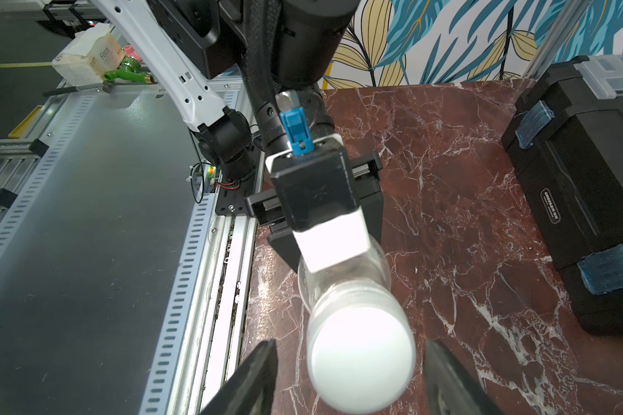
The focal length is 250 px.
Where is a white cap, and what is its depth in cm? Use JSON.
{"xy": [360, 337], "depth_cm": 8.2}
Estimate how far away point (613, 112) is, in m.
0.363
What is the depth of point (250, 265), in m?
0.464
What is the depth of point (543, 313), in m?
0.412
